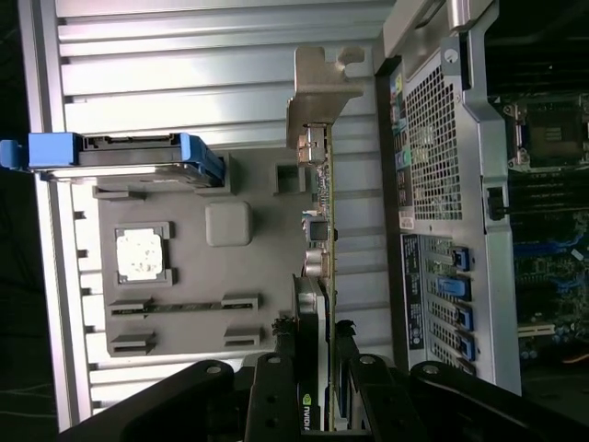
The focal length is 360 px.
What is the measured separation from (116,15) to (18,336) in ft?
4.33

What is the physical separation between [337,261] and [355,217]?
50mm

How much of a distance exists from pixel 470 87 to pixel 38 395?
5.221 feet

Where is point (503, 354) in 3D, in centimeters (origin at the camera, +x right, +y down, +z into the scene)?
(12.8, 7.9, 21.8)

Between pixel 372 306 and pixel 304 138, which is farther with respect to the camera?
pixel 372 306

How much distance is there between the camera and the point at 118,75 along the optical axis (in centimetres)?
37.3

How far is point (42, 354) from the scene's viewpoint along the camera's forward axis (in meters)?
1.25

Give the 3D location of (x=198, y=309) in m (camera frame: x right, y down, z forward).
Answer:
(-0.091, 0.081, 0.347)

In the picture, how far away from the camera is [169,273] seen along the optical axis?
0.36 meters

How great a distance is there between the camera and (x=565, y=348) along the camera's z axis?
0.37 metres

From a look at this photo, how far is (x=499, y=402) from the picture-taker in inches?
3.36

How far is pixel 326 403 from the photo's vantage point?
0.14 meters

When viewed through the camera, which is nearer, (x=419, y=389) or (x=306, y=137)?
(x=419, y=389)

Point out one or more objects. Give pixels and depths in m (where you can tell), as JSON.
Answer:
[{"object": "gpu", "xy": [322, 238]}, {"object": "long silver metal bracket", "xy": [324, 87], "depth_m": 0.122}]

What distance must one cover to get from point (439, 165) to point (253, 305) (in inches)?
8.16

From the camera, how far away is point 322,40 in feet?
1.23

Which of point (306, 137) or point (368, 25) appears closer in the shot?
point (306, 137)

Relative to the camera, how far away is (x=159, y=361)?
379 millimetres
